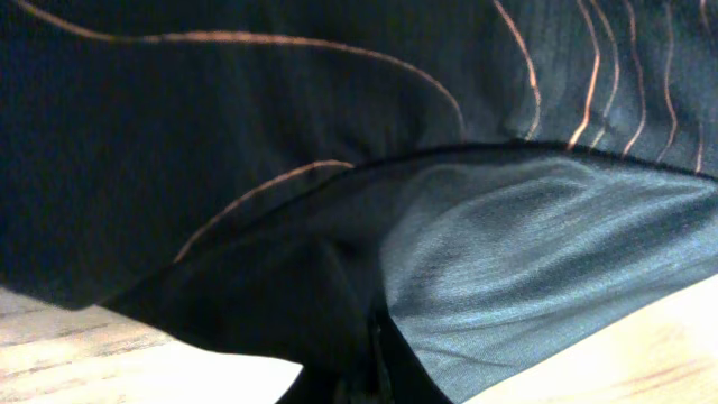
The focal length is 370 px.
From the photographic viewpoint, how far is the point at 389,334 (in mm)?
78

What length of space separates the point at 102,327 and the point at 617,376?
0.658 feet

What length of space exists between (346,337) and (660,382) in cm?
19.1

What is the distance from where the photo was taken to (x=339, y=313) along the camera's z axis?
90 mm

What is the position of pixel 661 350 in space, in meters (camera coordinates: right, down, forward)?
(0.137, 0.068, 0.165)

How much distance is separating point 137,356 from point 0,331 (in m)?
0.025

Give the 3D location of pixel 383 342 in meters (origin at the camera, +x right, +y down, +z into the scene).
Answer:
(0.004, 0.029, 0.074)

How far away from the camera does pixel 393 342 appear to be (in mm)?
74

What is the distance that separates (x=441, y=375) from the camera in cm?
13.2

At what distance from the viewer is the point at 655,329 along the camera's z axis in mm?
155

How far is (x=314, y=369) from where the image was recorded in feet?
0.209

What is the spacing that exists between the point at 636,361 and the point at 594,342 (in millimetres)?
38

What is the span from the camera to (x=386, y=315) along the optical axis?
9.0 centimetres

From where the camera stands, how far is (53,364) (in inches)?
3.08

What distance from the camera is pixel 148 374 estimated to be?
8.7 cm

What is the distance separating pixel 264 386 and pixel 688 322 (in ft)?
0.598

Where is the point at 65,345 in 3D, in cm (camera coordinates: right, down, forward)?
(-6.4, 3.1, 7.7)
